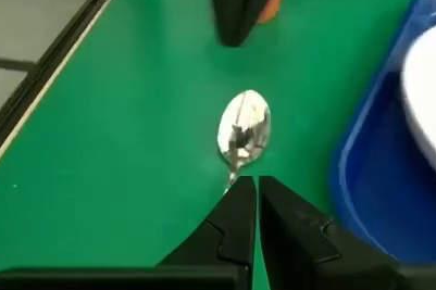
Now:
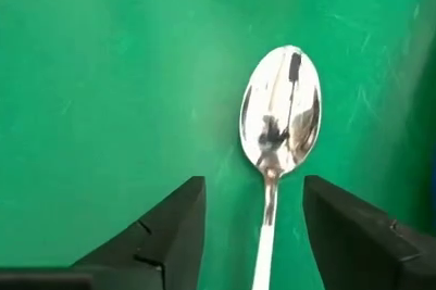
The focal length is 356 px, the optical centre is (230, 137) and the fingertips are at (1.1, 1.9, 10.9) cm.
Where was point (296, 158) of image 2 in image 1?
[251, 153]
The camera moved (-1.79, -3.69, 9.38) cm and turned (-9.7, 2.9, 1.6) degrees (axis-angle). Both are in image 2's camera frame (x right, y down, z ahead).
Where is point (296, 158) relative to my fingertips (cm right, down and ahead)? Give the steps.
In image 1: (251, 153)
Lens distortion: small
With the camera's turn undone = (251, 153) rotated by (9.7, -2.9, -1.6) degrees = (233, 92)
Disparity in y = 92 − 158 = -66 px
Pixels from centre = 92 − 137 = -45 px
Depth = (focal length × move down − pixels from centre × move ahead) / disparity = (356 × (-3.69) − (-45) × 9.38) / (-66) = (-1313.64 − (-422.1)) / (-66) = -891.54 / (-66) = 13.5 cm
Right of the camera = (x − centre x) × depth / focal length = (296 − 230) × 13.5 / 356 = 2.5 cm
Down from the camera = (y − centre y) × depth / focal length = (158 − 137) × 13.5 / 356 = 0.8 cm
From the fingertips = (right, down, depth) − fingertips = (2.5, 0.8, 13.5) − (1.1, 1.9, 10.9) = (1.4, -1.1, 2.6) cm
Would closing now pinch that exact spot? no
